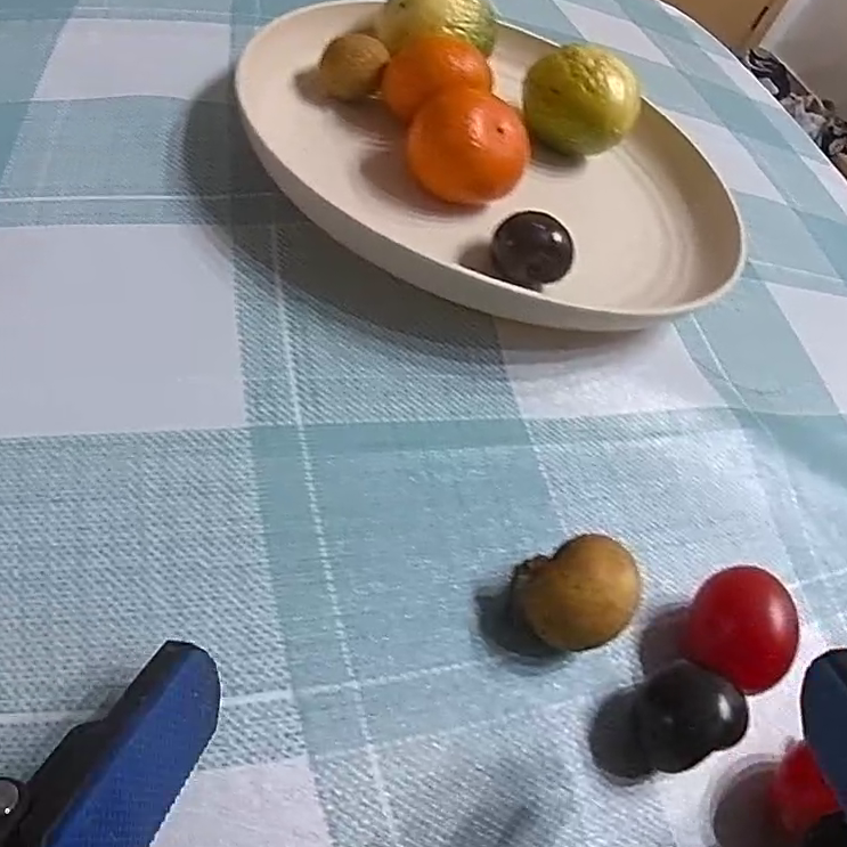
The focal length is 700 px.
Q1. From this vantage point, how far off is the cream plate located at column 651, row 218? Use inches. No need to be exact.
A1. 11

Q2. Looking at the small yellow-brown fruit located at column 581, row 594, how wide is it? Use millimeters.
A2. 27

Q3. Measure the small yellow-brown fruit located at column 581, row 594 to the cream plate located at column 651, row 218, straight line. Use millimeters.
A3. 191

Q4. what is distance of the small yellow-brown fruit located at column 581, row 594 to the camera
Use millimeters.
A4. 144

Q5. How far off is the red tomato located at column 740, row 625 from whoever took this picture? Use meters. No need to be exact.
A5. 0.16

